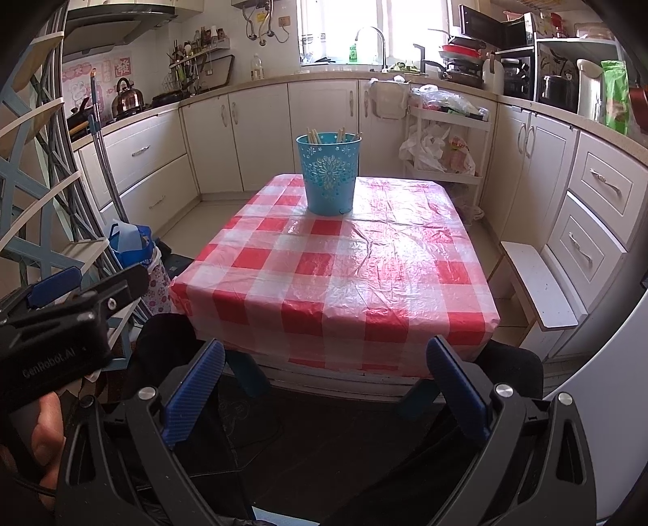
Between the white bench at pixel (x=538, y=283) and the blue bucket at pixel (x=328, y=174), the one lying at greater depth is the white bench.
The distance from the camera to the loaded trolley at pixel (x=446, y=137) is 876 mm.
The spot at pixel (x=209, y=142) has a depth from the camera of 1319 mm.
